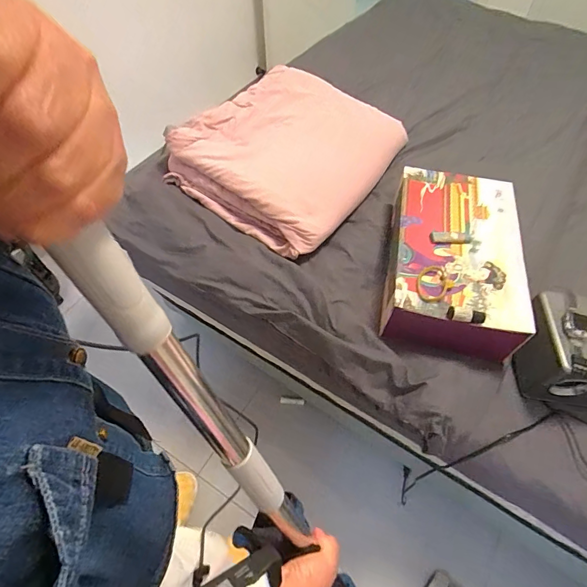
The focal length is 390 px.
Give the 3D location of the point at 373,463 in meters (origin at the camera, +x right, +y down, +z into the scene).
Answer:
(0.238, 0.505, 1.145)

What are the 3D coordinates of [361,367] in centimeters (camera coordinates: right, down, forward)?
(12.7, 13.8, 72.0)

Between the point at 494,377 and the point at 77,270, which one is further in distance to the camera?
the point at 494,377

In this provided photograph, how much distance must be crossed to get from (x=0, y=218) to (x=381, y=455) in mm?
1154

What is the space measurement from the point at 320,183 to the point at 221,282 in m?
0.34

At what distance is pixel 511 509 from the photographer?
824 millimetres

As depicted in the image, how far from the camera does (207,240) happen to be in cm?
85.4

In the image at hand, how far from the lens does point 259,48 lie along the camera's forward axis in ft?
6.95

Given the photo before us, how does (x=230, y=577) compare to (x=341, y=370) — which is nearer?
(x=230, y=577)

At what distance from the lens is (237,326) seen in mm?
947

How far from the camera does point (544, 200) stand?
106.9 centimetres

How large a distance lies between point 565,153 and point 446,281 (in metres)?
0.96

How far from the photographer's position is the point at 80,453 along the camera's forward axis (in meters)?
0.21

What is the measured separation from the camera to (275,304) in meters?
0.81

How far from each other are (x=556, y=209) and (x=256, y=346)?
0.90 m

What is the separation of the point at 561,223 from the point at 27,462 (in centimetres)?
126.9

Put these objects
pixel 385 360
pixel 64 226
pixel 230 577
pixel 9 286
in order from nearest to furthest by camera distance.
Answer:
1. pixel 64 226
2. pixel 9 286
3. pixel 230 577
4. pixel 385 360

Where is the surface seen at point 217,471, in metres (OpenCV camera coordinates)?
(-0.228, 0.535, 1.162)

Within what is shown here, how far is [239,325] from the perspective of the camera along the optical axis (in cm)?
93.7

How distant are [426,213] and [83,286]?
2.484 feet

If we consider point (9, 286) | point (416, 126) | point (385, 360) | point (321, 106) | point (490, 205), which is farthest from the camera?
point (416, 126)

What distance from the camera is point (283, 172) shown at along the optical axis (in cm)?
92.2
